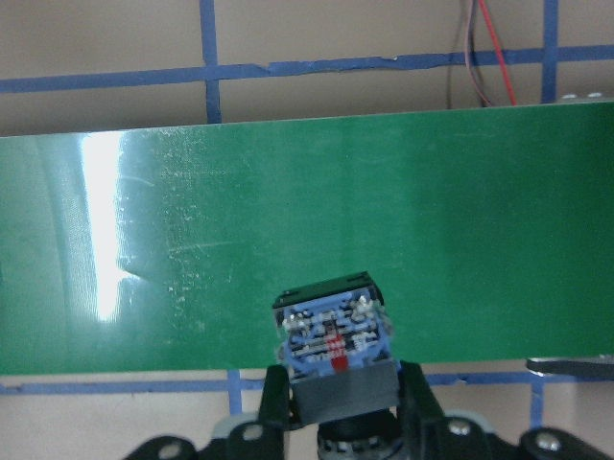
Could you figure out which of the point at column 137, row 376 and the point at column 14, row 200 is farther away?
The point at column 137, row 376.
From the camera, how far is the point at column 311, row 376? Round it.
15 centimetres.
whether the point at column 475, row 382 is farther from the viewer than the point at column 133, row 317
Yes.
